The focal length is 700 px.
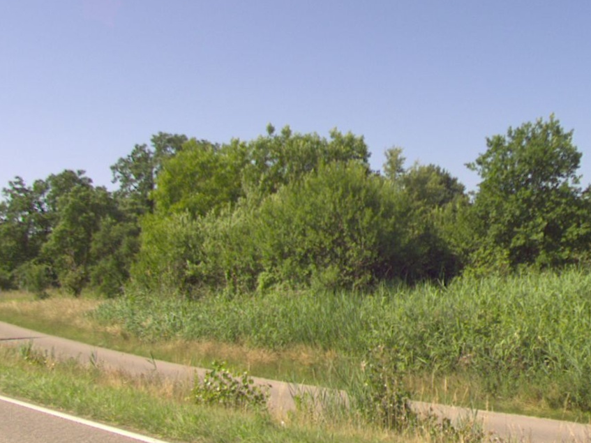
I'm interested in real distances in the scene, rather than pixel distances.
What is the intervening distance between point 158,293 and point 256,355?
13353 mm

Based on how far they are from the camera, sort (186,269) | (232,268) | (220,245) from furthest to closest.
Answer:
(186,269) → (220,245) → (232,268)

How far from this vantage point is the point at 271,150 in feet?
164

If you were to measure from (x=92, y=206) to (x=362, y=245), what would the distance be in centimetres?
6248

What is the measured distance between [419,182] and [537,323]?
3288 cm

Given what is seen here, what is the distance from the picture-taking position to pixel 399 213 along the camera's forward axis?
102ft

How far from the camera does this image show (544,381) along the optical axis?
47.1 feet

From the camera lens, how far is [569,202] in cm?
2973

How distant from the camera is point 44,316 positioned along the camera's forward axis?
43753 mm

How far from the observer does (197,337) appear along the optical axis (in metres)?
26.3

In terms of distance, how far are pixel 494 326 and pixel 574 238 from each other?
49.8 ft

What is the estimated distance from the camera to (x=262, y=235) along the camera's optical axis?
27506 millimetres

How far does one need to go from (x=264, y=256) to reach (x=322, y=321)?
28.7 feet

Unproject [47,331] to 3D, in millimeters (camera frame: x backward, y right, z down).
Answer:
(-39604, -13578, 5956)

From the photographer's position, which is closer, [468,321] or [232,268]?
[468,321]

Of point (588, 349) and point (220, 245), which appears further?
point (220, 245)

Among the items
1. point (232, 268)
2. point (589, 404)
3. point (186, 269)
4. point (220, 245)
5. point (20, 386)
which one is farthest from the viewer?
point (186, 269)

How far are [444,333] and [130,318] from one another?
1764cm

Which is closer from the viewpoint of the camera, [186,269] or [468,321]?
[468,321]

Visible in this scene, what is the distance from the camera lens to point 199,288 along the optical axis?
3230 cm

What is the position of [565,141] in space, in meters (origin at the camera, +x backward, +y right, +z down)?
(-30.37, 12.02, -3.50)

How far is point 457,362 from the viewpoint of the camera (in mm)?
16441

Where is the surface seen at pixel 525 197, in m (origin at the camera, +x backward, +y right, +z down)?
(-30.70, 10.36, -1.06)
